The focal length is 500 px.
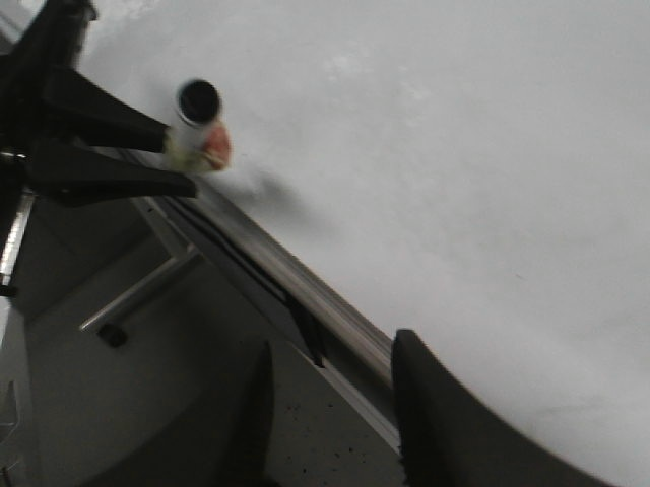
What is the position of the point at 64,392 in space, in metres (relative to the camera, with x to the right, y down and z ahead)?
(-0.680, 0.410, 1.290)

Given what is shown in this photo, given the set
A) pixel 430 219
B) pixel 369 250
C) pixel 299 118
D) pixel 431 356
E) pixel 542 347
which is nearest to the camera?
pixel 431 356

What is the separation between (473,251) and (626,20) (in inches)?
4.25

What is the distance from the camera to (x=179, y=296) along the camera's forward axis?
1.370 m

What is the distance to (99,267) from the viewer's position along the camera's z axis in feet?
4.653

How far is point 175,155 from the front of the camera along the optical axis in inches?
9.15

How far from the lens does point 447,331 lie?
24.4cm

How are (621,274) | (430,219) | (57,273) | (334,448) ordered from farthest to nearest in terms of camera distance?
(57,273)
(334,448)
(430,219)
(621,274)

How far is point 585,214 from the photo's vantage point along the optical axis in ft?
0.663

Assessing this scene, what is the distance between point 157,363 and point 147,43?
1067 mm

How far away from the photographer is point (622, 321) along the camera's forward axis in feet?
0.648

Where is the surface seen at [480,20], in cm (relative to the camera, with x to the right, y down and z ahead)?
(6.7, -9.3, 22.0)

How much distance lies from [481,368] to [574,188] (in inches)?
3.62

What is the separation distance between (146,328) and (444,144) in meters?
1.262

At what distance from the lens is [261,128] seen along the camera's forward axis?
12.20 inches

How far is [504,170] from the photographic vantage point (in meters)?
0.220

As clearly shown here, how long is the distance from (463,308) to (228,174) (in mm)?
180

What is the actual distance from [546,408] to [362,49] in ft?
0.633

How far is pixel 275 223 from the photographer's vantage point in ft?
1.016

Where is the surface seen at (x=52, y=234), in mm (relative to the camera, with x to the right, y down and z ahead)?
(-697, 5, 1263)

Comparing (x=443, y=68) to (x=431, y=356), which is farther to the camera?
(x=443, y=68)

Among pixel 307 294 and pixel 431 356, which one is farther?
pixel 307 294

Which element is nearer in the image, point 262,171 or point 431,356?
point 431,356
